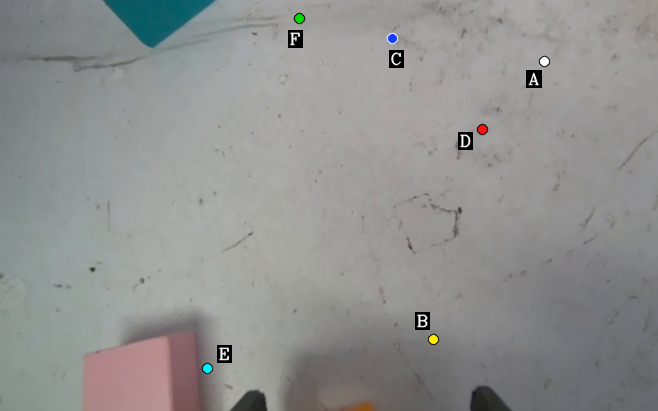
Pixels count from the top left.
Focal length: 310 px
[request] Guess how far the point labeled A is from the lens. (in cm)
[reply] 12.4 cm
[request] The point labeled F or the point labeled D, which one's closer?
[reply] the point labeled D
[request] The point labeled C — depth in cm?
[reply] 13.8 cm
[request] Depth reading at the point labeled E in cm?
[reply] 11.5 cm
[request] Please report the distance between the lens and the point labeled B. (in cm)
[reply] 10.5 cm
